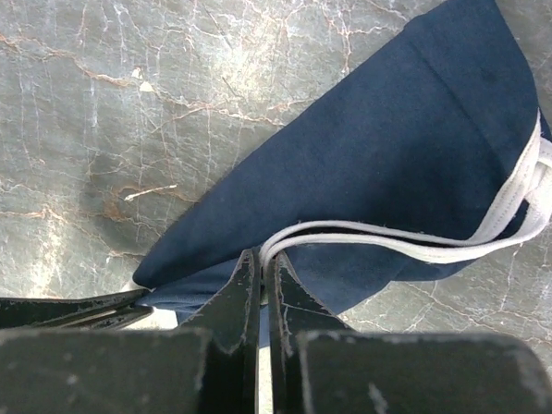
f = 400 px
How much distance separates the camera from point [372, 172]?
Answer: Approximately 17.4 cm.
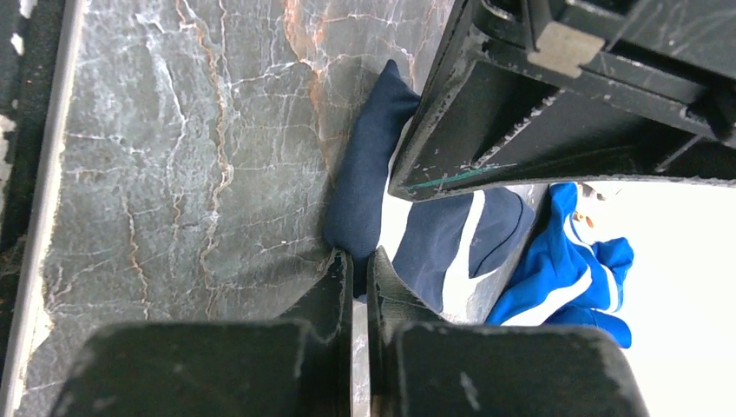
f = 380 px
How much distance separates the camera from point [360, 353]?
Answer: Approximately 8.3 cm.
